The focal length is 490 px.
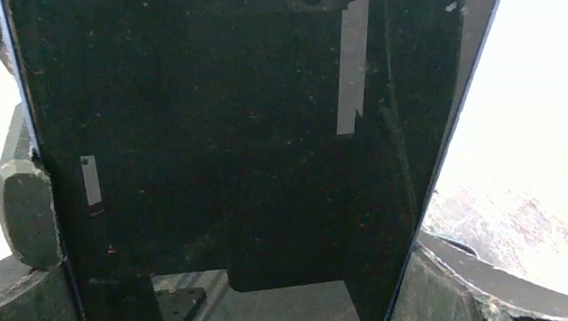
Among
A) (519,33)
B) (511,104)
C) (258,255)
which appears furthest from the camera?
(519,33)

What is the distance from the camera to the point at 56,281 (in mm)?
91

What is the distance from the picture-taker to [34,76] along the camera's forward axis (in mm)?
71

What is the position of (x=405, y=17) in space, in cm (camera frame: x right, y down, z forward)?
(1.8, -2.2, 7.5)

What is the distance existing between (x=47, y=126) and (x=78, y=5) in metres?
0.02

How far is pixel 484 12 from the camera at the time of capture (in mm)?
77

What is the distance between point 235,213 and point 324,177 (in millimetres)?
18

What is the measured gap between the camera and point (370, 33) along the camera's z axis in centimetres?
7.6

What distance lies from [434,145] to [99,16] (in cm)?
6.1

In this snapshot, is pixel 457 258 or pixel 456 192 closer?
pixel 457 258

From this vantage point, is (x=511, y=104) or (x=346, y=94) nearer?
(x=346, y=94)

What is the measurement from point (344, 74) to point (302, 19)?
0.01m

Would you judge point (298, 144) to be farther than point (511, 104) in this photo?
No

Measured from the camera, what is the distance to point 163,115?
0.253 ft

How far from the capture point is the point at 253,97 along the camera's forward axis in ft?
0.26

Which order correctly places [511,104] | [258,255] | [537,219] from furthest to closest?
[511,104]
[537,219]
[258,255]

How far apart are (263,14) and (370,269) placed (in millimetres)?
59

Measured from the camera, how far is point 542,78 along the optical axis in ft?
1.12

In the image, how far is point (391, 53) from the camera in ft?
0.26

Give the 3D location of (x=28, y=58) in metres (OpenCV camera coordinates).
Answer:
(-0.039, -0.015, 0.070)

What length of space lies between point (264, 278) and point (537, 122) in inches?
11.23

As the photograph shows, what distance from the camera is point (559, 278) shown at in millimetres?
284

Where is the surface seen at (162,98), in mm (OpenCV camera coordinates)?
(-19, -10, 76)
